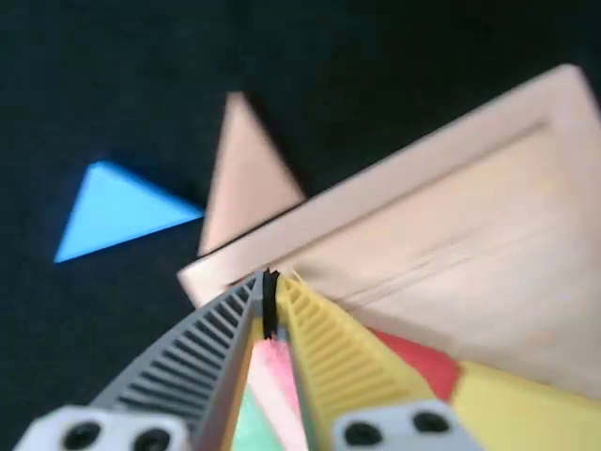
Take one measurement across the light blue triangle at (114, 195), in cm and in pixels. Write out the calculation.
Real size ≈ 2.2 cm
Opposite edges: (104, 162), (129, 239)
Apparent size = sqrt((129 - 104)^2 + (239 - 162)^2) = 81 px
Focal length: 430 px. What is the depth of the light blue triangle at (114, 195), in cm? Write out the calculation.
Depth = focal length * real size / apparent size = 430 * 2.2 / 81 = 11.7 cm
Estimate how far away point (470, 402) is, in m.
0.119
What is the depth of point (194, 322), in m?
0.101
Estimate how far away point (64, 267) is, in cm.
12.9
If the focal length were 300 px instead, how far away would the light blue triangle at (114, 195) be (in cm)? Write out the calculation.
Depth = focal length * real size / apparent size = 300 * 2.2 / 81 = 8.1 cm
